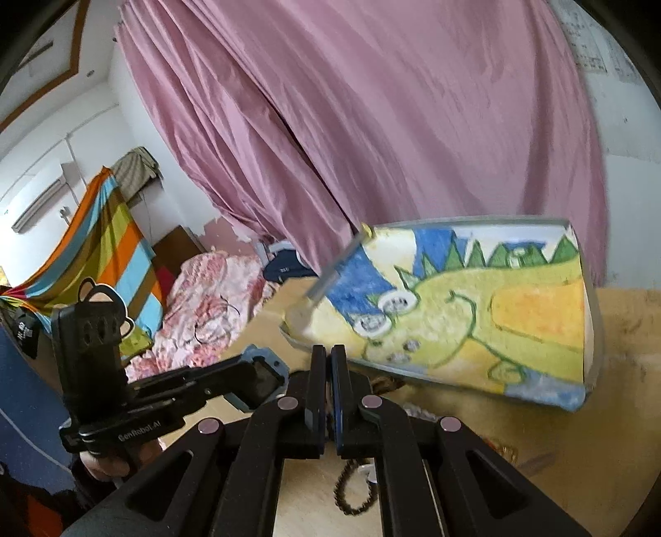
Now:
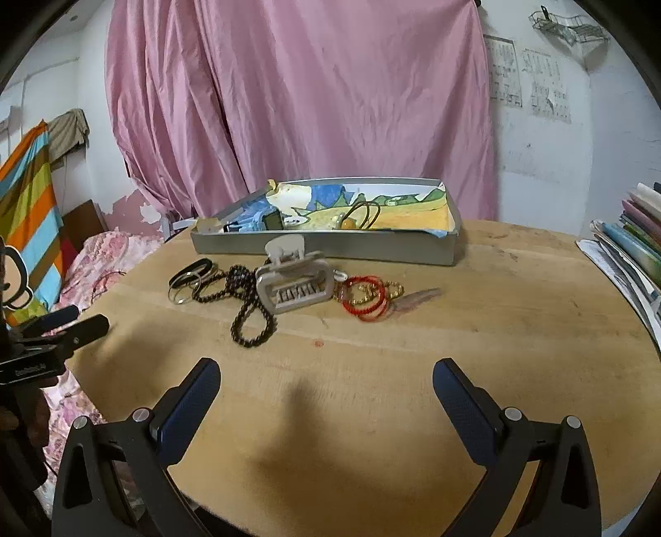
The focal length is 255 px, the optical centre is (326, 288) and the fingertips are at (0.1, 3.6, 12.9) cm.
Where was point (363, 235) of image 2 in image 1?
[483, 393]
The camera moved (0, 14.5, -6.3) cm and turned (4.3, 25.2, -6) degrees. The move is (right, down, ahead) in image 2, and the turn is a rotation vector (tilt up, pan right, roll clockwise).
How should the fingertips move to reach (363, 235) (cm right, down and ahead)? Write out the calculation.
Match in image 1: (483, 393)
Lens distortion: too large to triangulate
Depth: about 23.8 cm
Right of the camera: about 3.5 cm
Down from the camera: about -5.1 cm
From the fingertips = (right, down, depth) - fingertips = (3.5, -5.1, 23.8) - (0.1, 3.6, 12.9) = (3.4, -8.7, 10.9) cm
Would the fingertips close on that exact spot? no
